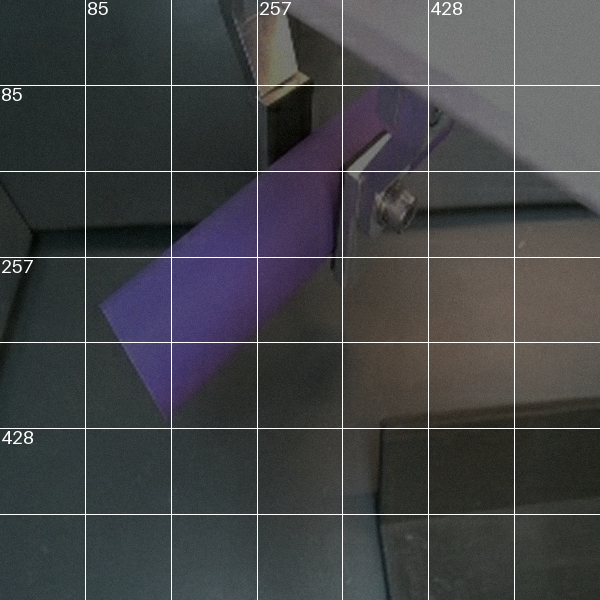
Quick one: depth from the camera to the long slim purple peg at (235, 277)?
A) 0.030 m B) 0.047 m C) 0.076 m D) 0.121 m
D
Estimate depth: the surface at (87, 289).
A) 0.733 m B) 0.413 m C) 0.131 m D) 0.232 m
D
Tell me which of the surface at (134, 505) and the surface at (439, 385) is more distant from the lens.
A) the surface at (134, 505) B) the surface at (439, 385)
B
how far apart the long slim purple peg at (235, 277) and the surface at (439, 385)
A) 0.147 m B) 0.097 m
A
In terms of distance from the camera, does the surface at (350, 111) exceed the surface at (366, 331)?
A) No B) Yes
A
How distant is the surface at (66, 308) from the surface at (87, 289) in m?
0.015 m.
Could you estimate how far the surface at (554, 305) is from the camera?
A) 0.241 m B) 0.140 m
A
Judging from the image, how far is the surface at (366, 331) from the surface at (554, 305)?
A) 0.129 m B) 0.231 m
A
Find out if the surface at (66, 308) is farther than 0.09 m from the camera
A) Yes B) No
A
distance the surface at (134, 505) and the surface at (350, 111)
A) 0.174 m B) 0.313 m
A
